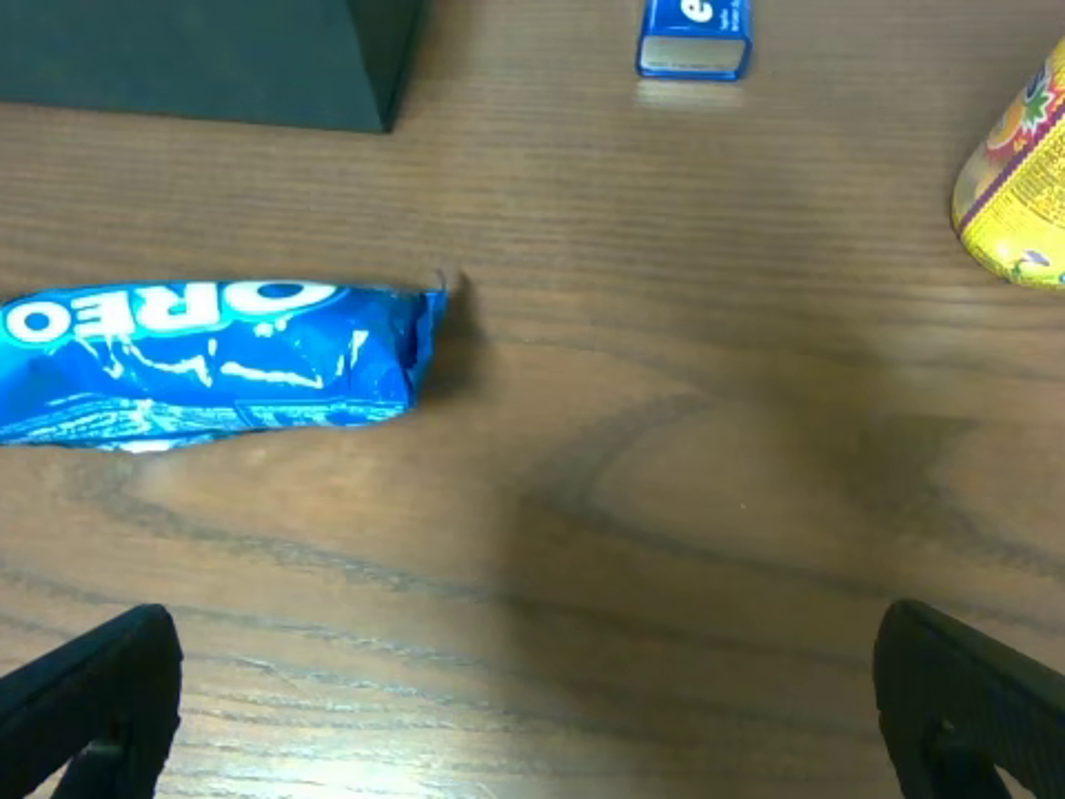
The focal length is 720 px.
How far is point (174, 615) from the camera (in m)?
0.20
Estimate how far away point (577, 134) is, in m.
0.26
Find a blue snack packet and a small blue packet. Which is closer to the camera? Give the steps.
Blue snack packet: pixel (140, 367), depth ≈ 18.3 cm
Small blue packet: pixel (693, 45), depth ≈ 25.1 cm
Depths: 18.3 < 25.1
Answer: blue snack packet
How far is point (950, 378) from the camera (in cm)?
21.7
